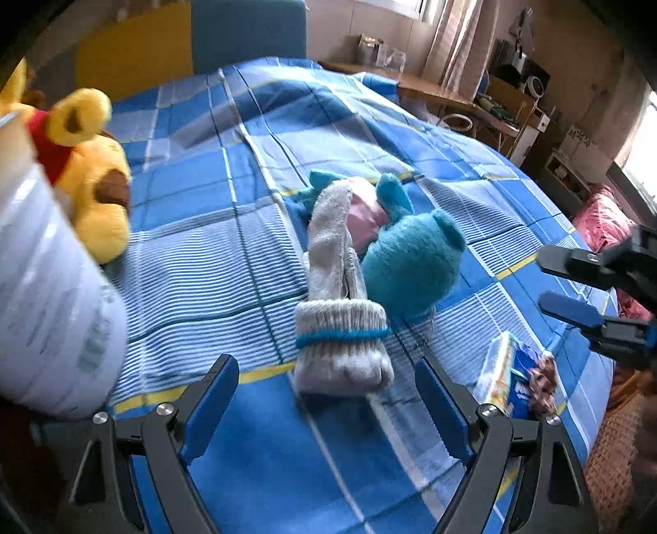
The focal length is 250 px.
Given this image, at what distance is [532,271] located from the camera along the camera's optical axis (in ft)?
0.757

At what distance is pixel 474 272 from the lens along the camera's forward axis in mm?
214

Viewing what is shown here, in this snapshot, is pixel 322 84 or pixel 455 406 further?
pixel 322 84

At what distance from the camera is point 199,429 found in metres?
0.068

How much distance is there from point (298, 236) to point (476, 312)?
0.541 feet

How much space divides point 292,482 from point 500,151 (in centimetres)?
211.7

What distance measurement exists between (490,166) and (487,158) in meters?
0.044

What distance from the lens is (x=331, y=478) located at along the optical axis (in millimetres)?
111

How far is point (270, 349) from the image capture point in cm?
15.2

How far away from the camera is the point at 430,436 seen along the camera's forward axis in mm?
129

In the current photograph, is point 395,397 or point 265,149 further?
point 265,149

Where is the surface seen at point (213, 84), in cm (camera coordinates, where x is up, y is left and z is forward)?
(46.6, 25.8, 39.6)

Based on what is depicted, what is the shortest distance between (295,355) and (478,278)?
18.3cm

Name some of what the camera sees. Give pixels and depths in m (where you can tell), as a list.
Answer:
- wooden desk (444,95): 0.720 m
- yellow bear plush (95,177)
- white cylindrical can (45,288)
- blue plaid bedspread (255,197): 0.225 m
- headboard (185,41)
- teal plush toy (411,263): 0.137 m

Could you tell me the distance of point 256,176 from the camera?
242mm

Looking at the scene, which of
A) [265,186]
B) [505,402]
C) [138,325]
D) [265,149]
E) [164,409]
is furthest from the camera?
[265,149]

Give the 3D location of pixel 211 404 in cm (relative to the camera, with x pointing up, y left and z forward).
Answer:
(-4.5, 4.3, 8.1)

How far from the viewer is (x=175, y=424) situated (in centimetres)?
6.2
